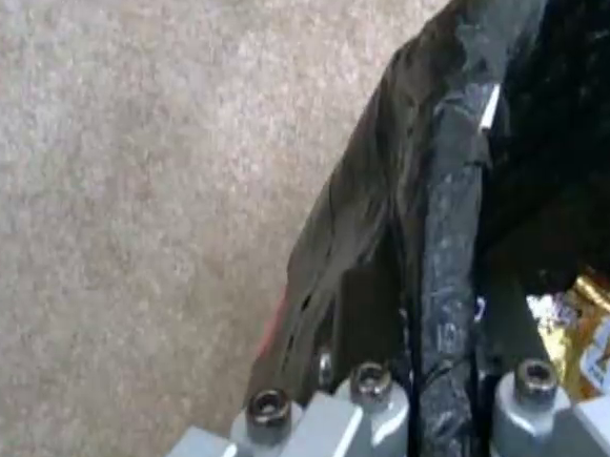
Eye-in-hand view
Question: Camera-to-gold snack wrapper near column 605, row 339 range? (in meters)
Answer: In this image, the depth of the gold snack wrapper near column 605, row 339 is roughly 0.231 m.

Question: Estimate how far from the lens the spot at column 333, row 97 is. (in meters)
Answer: The picture puts the spot at column 333, row 97 at a depth of 0.459 m.

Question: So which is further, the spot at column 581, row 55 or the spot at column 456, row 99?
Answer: Of the spot at column 581, row 55 and the spot at column 456, row 99, the more remote from the camera is the spot at column 581, row 55.

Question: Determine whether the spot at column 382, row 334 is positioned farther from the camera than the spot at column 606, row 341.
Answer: no

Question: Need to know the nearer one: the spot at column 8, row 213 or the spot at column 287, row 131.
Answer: Between the spot at column 8, row 213 and the spot at column 287, row 131, the lens is nearest to the spot at column 8, row 213.

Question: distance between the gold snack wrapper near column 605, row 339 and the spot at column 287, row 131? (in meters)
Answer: The distance from the gold snack wrapper near column 605, row 339 to the spot at column 287, row 131 is 0.270 m.

